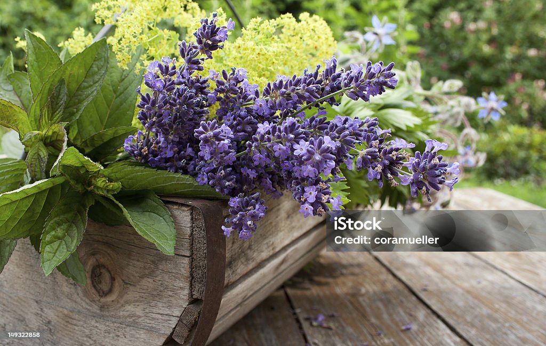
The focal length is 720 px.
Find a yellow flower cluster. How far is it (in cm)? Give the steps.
Pixel: (276, 48)
Opposite edges: (205, 64), (332, 35)
Apparent size = sqrt((332 - 205)^2 + (64 - 35)^2) = 130 px
Real size: about 8.4 cm
Depth = focal length * real size / apparent size = 720 * 8.4 / 130 = 46.5 cm
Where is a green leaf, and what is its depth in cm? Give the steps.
Pixel: (158, 181)
Opposite edges: (104, 169), (224, 198)
Apparent size = sqrt((224 - 104)^2 + (198 - 169)^2) = 123 px
Real size: about 6.7 cm
Depth = focal length * real size / apparent size = 720 * 6.7 / 123 = 39.2 cm
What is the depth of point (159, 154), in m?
0.404
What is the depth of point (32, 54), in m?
0.426
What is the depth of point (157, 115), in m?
0.387
